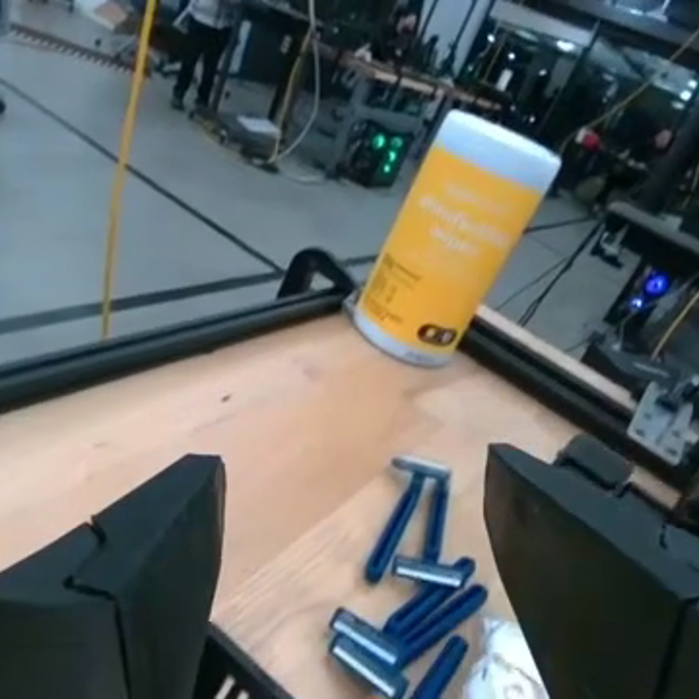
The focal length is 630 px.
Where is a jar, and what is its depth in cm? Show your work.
Pixel: (457, 232)
Edges: (389, 354), (508, 129)
Apparent size = sqrt((508 - 389)^2 + (354 - 129)^2) = 255 px
True size ≈ 21.7 cm
Distance from the camera = focal length * true size / apparent size = 630 * 21.7 / 255 = 53.6 cm
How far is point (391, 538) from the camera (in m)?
0.367
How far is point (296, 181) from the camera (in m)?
4.394
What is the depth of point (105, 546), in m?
0.068
